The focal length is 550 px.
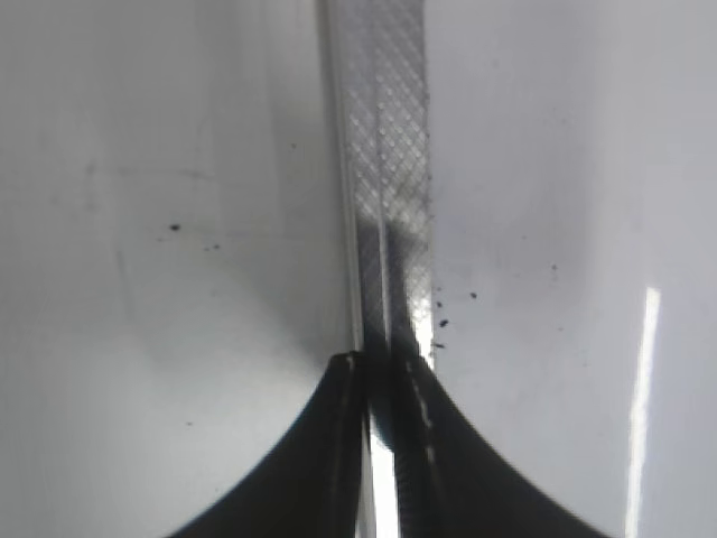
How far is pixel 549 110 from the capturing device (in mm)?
113

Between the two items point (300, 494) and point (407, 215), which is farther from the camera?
point (407, 215)

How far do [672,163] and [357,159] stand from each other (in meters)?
0.068

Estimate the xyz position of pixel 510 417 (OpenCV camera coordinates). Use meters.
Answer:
(0.036, 0.040, 0.133)

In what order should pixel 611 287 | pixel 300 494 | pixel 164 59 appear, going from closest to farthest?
pixel 300 494
pixel 164 59
pixel 611 287

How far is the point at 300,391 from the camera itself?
128mm

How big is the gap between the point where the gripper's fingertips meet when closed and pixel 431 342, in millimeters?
20

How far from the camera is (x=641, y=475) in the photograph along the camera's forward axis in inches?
5.66

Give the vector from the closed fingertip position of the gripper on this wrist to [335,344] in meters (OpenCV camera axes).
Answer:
(-0.008, -0.014, 0.006)

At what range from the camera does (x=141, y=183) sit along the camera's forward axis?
11.1cm

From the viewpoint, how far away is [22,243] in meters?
0.112

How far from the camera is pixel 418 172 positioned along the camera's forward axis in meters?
0.112

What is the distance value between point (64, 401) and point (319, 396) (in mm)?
64

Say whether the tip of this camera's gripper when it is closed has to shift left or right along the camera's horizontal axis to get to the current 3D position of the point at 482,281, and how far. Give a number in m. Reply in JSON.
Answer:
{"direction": "right", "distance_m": 0.025}

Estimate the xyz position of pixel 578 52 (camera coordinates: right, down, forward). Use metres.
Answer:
(0.044, -0.039, 0.110)

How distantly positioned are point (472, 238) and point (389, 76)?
0.038 m

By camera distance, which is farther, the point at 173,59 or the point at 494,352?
the point at 494,352

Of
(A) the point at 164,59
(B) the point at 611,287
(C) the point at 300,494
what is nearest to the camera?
(C) the point at 300,494

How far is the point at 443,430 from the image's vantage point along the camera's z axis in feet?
0.281

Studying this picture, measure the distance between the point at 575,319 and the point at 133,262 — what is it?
98 millimetres

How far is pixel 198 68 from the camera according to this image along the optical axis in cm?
10.6

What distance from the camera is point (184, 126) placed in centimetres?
10.9

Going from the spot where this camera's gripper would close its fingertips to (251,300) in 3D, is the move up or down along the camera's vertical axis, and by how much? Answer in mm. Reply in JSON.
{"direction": "up", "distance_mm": 24}

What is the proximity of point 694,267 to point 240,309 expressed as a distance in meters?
0.104

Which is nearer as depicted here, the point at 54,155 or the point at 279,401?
the point at 54,155

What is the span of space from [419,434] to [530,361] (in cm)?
5.4

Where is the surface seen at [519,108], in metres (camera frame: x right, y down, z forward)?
(0.032, -0.029, 0.112)
